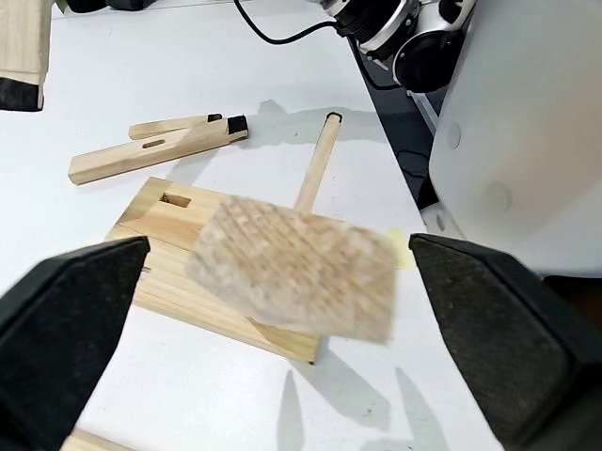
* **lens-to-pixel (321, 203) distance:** 0.336 meters
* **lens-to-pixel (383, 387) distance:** 0.222 meters
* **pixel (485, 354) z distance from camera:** 0.064 meters
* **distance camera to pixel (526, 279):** 0.060 meters
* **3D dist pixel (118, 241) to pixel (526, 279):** 0.105 meters
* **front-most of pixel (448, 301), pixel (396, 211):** Pixel (448, 301)
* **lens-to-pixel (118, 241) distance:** 0.085 meters
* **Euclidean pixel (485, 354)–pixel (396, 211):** 0.282 meters
